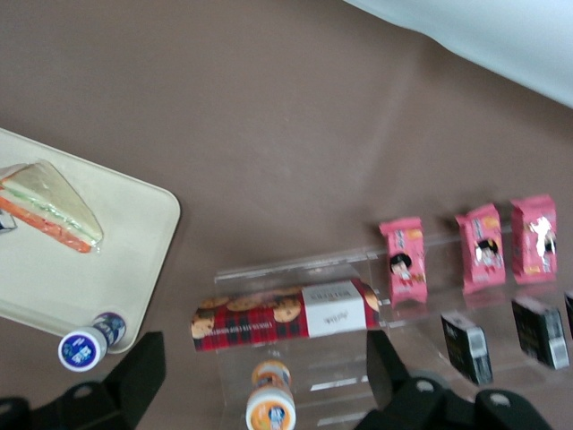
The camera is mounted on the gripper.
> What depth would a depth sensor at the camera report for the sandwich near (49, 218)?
~0.473 meters
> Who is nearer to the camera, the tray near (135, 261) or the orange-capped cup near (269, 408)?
the orange-capped cup
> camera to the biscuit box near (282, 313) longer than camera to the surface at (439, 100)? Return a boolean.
false
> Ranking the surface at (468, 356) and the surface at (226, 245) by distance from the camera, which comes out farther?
the surface at (226, 245)
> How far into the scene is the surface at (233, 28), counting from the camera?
~0.519 meters
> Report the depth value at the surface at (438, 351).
~0.556 meters
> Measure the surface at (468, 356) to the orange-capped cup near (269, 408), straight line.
~0.245 meters
